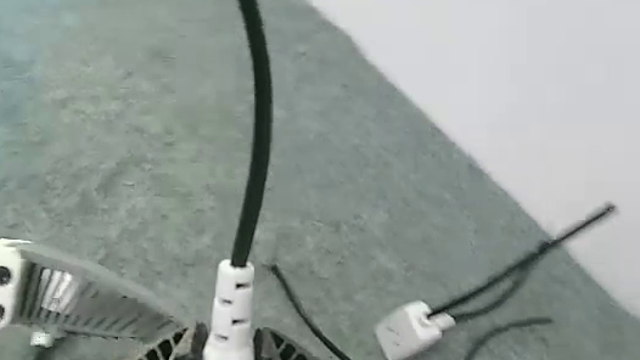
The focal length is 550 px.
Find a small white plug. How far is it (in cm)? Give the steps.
Position in the image: (406, 331)
Endpoints: (403, 305), (425, 349)
Apparent size = sqrt((425 - 403)^2 + (349 - 305)^2) = 49 px
Actual size: about 3.3 cm
Depth = focal length * actual size / apparent size = 550 * 3.3 / 49 = 37.0 cm
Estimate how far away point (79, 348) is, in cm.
36.2
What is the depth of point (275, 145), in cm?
48.8
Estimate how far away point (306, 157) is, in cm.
49.0
